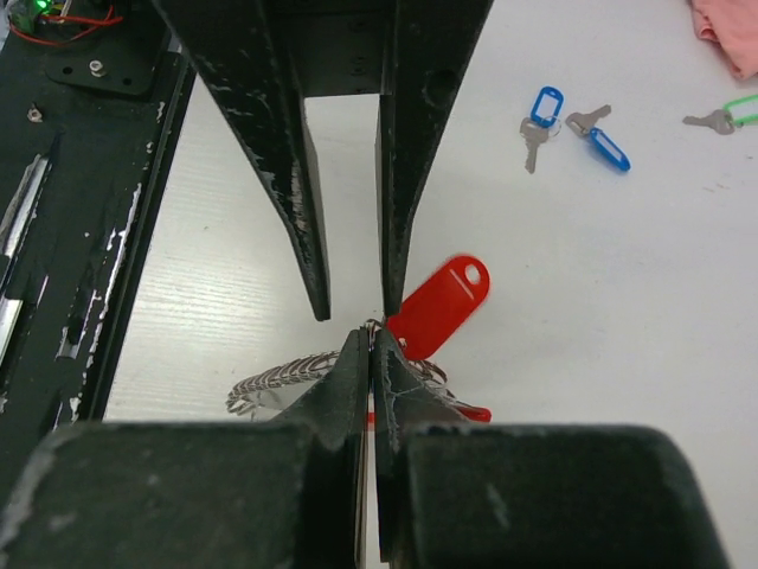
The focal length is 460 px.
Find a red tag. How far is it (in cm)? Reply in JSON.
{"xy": [443, 302], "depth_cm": 16.7}
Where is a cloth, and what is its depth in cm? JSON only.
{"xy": [727, 23], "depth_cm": 45.1}
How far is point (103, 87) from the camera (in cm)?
32.5
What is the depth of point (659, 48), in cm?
45.0
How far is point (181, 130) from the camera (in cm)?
33.5
